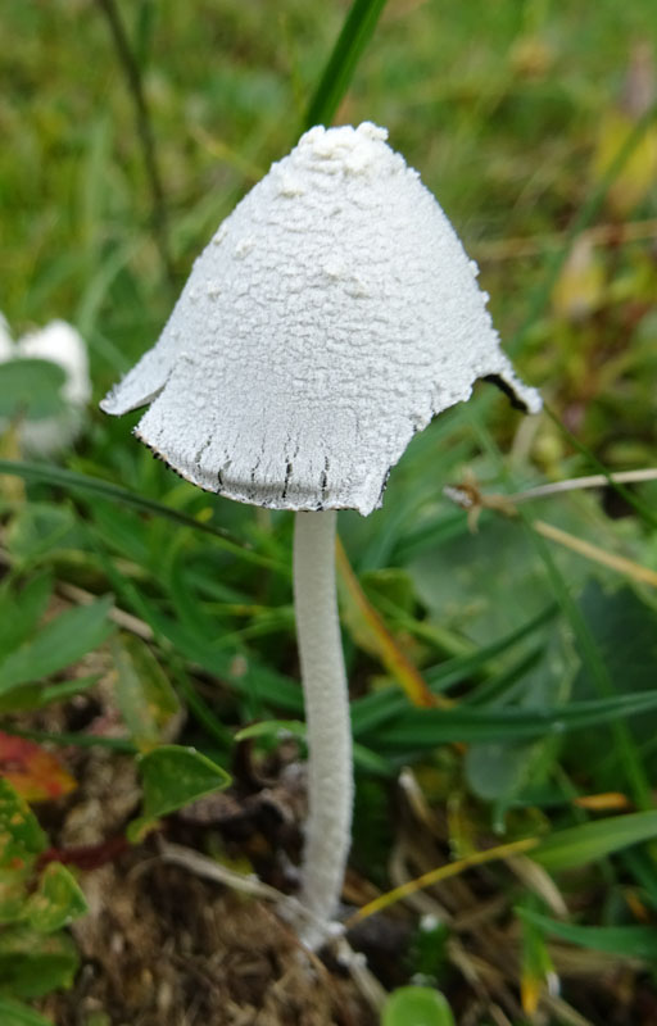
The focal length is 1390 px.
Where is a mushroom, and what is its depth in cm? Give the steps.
Pixel: (320, 391)
Edges: (307, 943), (332, 128)
Apparent size = sqrt((332 - 307)^2 + (943 - 128)^2) = 815 px
Real size: about 7.4 cm
Distance = focal length * real size / apparent size = 1390 * 7.4 / 815 = 12.6 cm
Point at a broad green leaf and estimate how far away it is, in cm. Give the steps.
Pixel: (143, 691)
Edges: (126, 634), (155, 744)
Apparent size = sqrt((155 - 126)^2 + (744 - 634)^2) = 114 px
Real size: about 1.4 cm
Distance = focal length * real size / apparent size = 1390 * 1.4 / 114 = 17.1 cm
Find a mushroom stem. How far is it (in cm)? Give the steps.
Pixel: (321, 722)
Edges: (317, 514), (325, 938)
Apparent size = sqrt((325 - 317)^2 + (938 - 514)^2) = 424 px
Real size: about 4.5 cm
Distance = focal length * real size / apparent size = 1390 * 4.5 / 424 = 14.8 cm
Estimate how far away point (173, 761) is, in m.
0.14
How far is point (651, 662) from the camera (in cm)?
17.7
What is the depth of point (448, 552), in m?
0.20
